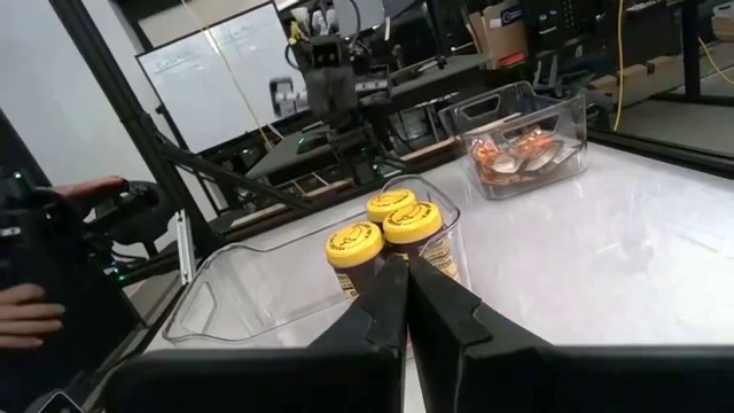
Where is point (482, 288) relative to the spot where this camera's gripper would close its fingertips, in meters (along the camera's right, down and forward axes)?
(0.101, 0.062, 0.264)

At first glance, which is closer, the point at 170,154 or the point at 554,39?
the point at 170,154

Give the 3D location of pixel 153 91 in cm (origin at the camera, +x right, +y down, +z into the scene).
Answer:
(-179.2, -96.5, 305.1)

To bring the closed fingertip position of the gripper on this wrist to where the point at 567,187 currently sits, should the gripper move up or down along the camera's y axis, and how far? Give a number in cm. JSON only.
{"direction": "up", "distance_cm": 4.6}

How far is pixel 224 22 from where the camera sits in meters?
2.871

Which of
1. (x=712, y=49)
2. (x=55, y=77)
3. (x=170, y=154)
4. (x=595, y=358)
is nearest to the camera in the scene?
(x=595, y=358)

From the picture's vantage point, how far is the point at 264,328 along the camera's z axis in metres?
0.451

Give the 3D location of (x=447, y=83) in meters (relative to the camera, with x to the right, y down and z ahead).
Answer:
(0.215, -0.347, 1.034)

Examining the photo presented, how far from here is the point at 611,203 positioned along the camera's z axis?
42.3cm

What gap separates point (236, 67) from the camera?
116.66 inches

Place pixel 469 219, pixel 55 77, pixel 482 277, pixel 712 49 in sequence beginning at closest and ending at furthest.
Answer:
1. pixel 482 277
2. pixel 469 219
3. pixel 55 77
4. pixel 712 49

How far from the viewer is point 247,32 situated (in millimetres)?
2921

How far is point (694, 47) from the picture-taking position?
266.2 cm

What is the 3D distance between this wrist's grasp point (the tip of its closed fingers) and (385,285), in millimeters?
26

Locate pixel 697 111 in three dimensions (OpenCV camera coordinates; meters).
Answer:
(2.241, -0.660, 2.528)

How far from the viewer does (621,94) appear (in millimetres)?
2957

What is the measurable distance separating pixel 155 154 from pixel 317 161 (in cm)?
46.6

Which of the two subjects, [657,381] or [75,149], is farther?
[75,149]

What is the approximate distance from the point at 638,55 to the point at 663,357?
3.691 m

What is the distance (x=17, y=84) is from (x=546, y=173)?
9.926 ft

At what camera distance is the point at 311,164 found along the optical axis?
1.078 meters

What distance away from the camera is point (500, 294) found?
14.02 inches

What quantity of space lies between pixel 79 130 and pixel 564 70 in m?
3.654

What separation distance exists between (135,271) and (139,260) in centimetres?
2.3

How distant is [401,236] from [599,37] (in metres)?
2.744

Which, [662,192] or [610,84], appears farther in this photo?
[610,84]

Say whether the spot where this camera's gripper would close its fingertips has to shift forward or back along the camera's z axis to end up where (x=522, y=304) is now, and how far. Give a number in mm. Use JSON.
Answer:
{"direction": "forward", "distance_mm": 225}
